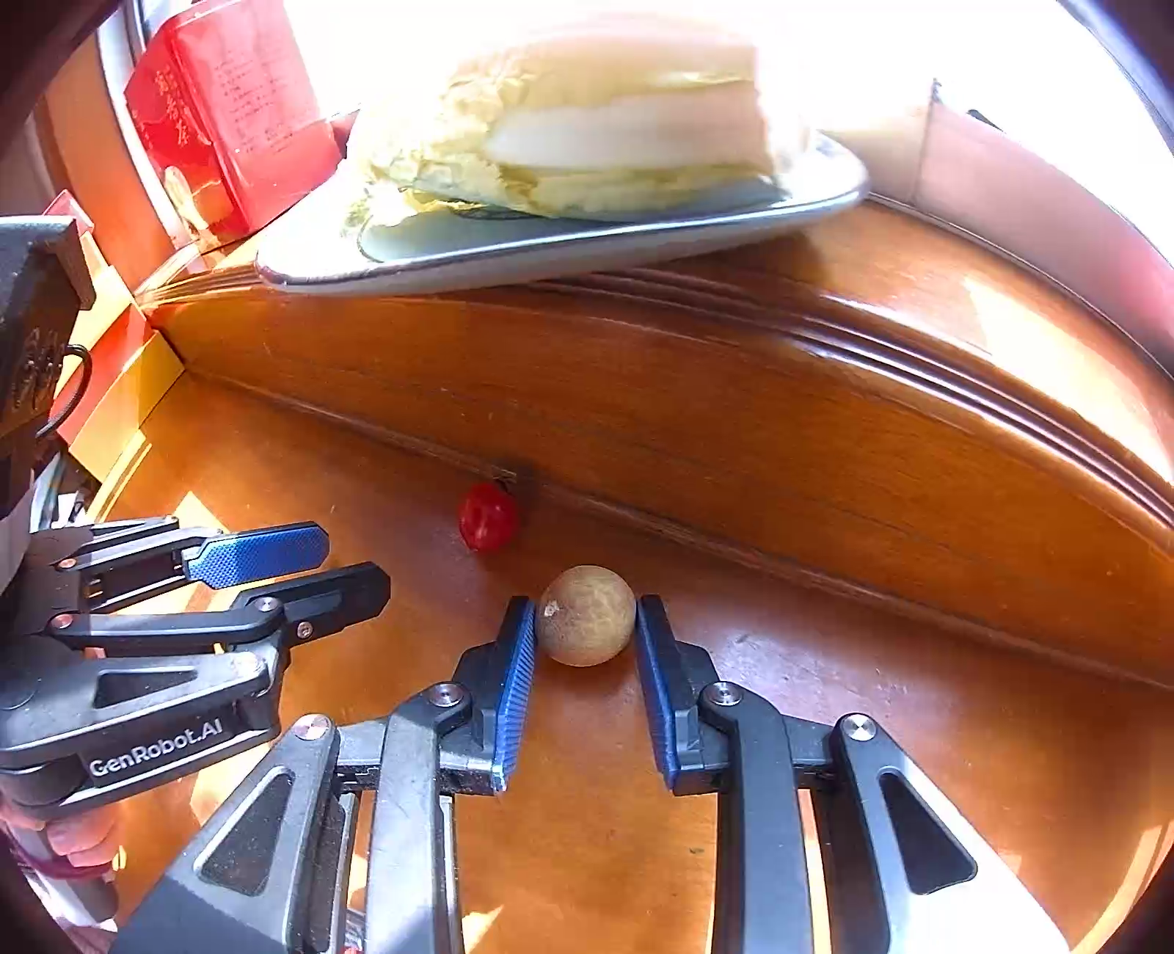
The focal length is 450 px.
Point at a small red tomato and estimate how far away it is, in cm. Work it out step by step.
Location: (486, 521)
Edges: (489, 482), (489, 550)
Span in pixels = 550 − 482 = 68 px
Physical span ≈ 2.4 cm
Depth = focal length × physical span / span in pixels = 450 × 2.4 / 68 = 15.9 cm
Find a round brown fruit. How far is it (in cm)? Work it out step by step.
Location: (588, 607)
Edges: (585, 565), (585, 665)
Span in pixels = 665 − 565 = 100 px
Physical span ≈ 2.6 cm
Depth = focal length × physical span / span in pixels = 450 × 2.6 / 100 = 11.7 cm
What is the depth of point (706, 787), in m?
0.066
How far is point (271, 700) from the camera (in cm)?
6.7
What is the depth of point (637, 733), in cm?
12.4
